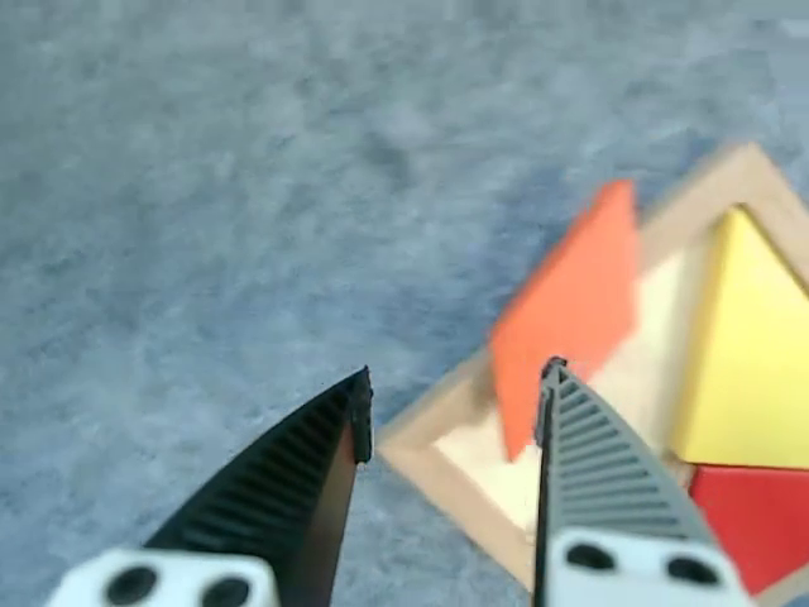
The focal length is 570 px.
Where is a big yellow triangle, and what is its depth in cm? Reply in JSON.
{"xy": [742, 411], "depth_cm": 14.9}
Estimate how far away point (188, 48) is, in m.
0.135
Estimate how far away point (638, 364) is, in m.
0.154
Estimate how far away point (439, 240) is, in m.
0.147
